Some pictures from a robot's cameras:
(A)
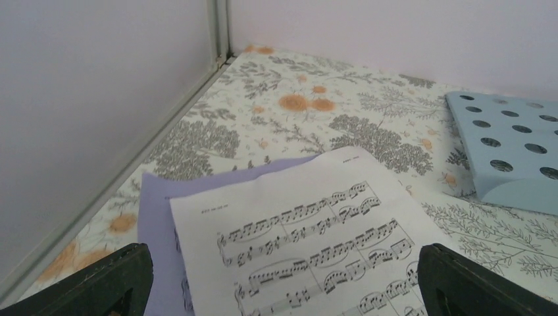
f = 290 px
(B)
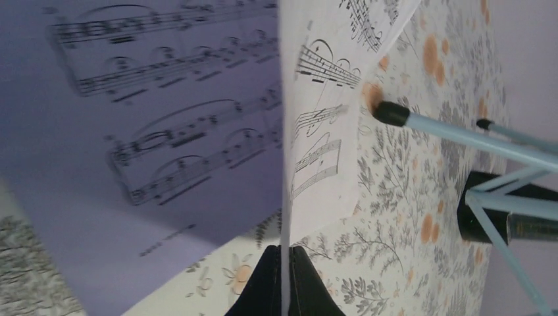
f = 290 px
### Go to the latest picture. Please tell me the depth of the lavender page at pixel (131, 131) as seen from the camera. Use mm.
I'd say 118 mm.

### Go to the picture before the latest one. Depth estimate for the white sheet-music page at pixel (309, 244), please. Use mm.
Roughly 247 mm from the viewpoint.

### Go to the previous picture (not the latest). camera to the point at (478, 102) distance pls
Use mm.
413 mm, roughly.

